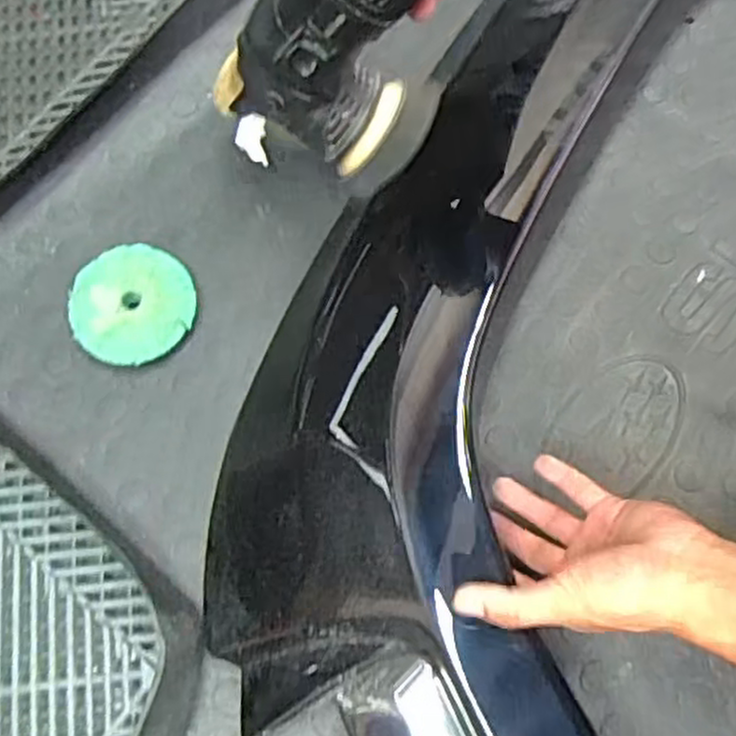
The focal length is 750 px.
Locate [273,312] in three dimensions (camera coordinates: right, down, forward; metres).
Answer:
(-0.076, -0.045, 0.599)

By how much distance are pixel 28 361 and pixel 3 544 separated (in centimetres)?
14.0

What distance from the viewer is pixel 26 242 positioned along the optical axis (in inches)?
23.87

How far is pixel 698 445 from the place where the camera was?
0.557 metres

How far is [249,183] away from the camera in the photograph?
2.065ft

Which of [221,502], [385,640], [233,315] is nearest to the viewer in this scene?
[385,640]

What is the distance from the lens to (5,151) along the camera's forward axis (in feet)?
2.152

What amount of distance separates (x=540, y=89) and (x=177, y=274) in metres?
0.311

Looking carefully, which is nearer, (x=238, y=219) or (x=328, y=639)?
(x=328, y=639)

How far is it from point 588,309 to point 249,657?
1.196ft

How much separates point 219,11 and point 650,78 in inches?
15.11

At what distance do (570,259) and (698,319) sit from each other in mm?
111

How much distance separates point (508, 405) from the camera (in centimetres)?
57.1

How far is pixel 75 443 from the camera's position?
0.564m

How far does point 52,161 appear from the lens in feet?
2.021

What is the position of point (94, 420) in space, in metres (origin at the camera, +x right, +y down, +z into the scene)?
(-0.209, 0.040, 0.570)

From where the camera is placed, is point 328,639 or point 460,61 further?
point 460,61

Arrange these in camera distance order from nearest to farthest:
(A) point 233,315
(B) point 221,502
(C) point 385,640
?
1. (C) point 385,640
2. (B) point 221,502
3. (A) point 233,315

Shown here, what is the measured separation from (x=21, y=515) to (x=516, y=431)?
0.378 meters

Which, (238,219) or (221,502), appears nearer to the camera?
(221,502)

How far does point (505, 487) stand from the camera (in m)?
0.503

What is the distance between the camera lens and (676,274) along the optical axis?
0.606 m

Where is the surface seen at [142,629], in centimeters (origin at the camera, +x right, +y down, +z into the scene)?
(-16.2, 18.8, 53.7)
